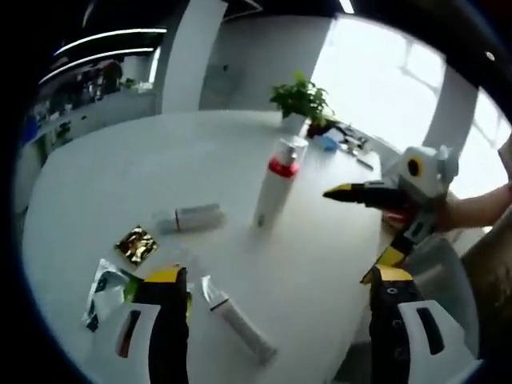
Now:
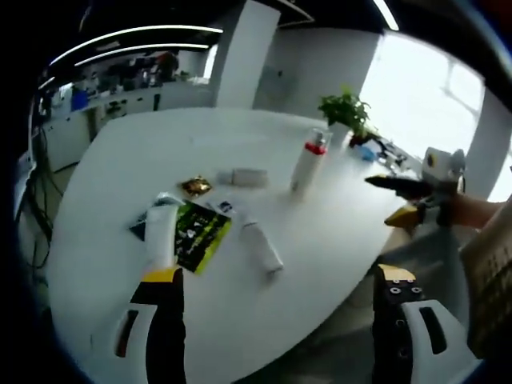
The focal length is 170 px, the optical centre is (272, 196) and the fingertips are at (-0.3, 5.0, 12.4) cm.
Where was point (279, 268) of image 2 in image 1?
[272, 353]
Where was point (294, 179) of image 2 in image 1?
[259, 211]
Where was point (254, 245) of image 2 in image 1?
[232, 329]
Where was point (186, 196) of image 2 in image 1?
[128, 265]
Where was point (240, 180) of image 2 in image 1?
[187, 224]
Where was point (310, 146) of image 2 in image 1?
[276, 166]
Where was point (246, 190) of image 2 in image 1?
[197, 236]
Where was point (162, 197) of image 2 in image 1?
[103, 271]
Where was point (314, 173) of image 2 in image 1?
[284, 201]
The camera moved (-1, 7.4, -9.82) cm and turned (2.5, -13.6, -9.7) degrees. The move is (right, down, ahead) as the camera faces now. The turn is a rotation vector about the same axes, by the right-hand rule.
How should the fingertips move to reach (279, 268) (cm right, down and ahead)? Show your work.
Same point in image 1: (272, 353)
Lens distortion: too large to triangulate
Depth ≈ 21.1 cm
Right of the camera ≈ 0.9 cm
Down from the camera ≈ 9.5 cm
From the fingertips = (right, down, depth) - fingertips = (0.9, 9.5, 21.1) - (-0.3, 5.0, 12.4) = (1.2, 4.5, 8.7) cm
If I closed now, would that point be between the fingertips? no
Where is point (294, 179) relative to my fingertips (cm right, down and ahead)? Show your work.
Same point in image 1: (259, 211)
Lens distortion: small
With the camera's turn undone = (259, 211) rotated by (-2.5, 13.6, 9.7) degrees = (296, 220)
Shift in y = 220 - 179 = 41 px
Pixels from centre = 220 - 196 = 24 px
Depth = (focal length · move down - pixels from centre · move ahead) / shift = (170 · 7.4 - 24 · (-9.82)) / 41 = (1258 - (-235.68)) / 41 = 1493.68 / 41 = 36.4 cm
Right of the camera = (x - centre x) · depth / focal length = (294 - 272) · 36.4 / 170 = 4.7 cm
Down from the camera = (y - centre y) · depth / focal length = (179 - 196) · 36.4 / 170 = -3.6 cm
From the fingertips = (right, down, depth) - fingertips = (4.7, -3.6, 36.4) - (-0.3, 5.0, 12.4) = (5.0, -8.6, 24.0) cm
If I closed now, would that point be between the fingertips? no
